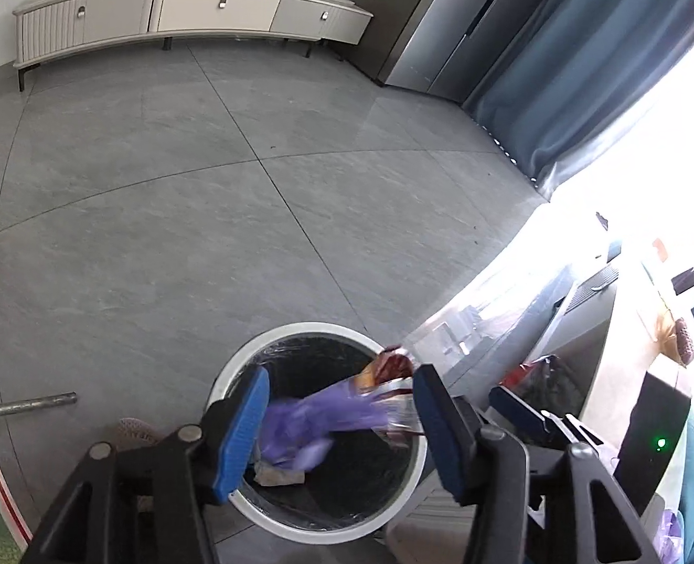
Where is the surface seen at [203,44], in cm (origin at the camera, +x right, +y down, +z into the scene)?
(-72.2, -121.9, 119.1)

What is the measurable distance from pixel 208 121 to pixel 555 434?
1.11 meters

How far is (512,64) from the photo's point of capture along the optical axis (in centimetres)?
154.9

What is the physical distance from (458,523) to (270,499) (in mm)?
233

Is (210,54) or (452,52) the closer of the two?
(210,54)

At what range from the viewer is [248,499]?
244mm

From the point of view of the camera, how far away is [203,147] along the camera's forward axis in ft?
2.65

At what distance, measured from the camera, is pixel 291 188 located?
854mm

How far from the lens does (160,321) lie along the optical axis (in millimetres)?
530

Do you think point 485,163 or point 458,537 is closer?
point 458,537

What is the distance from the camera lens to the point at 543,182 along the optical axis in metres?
1.76

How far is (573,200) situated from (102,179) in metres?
2.50

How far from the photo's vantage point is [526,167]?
181.2 centimetres

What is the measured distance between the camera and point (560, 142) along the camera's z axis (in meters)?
1.55

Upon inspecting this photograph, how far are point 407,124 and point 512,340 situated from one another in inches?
43.09

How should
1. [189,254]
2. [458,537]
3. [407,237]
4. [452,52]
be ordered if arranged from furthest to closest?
[452,52] → [407,237] → [189,254] → [458,537]

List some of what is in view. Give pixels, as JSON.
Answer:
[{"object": "round white trash bin", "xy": [235, 368]}, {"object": "low TV cabinet", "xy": [189, 17]}]

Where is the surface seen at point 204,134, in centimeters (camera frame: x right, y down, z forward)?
(-43.1, -45.3, 84.0)
